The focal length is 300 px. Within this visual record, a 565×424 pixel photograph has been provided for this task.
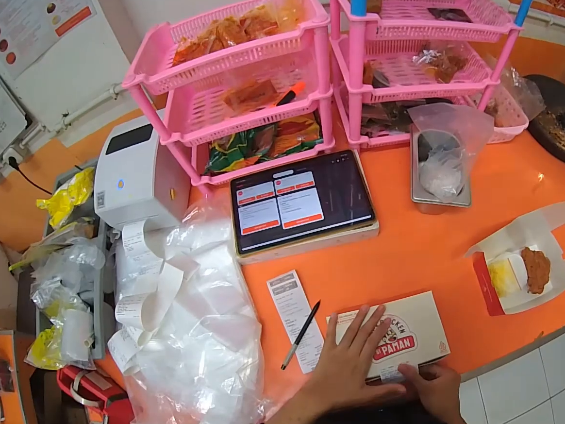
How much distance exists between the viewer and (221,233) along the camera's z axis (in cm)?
57.9

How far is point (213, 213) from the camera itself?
59.0cm

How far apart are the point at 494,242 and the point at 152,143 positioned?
678 mm

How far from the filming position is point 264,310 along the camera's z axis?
51.4 cm

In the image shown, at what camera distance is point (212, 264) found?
1.806 ft

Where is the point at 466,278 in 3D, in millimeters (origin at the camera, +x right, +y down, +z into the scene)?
(378, 137, 522)

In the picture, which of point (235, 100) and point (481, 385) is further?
point (481, 385)

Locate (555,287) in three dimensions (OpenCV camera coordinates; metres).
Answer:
(0.543, 0.150, 0.397)

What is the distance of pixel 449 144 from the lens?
0.518 metres

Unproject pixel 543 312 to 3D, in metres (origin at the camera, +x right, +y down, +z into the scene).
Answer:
(0.642, 0.253, 0.499)

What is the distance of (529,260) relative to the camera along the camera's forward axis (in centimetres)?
41.1

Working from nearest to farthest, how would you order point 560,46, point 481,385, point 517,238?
point 517,238, point 560,46, point 481,385

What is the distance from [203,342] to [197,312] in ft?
0.176

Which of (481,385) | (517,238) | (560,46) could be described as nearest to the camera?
(517,238)

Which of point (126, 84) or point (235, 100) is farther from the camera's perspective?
point (235, 100)

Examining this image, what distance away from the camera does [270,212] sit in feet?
1.795

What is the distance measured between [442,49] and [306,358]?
2.144 feet

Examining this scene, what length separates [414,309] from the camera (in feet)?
1.321

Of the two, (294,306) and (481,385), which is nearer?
(294,306)

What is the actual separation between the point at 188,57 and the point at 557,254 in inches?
30.00

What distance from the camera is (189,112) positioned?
569 millimetres

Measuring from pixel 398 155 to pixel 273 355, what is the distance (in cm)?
47.3

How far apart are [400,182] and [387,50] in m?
0.295
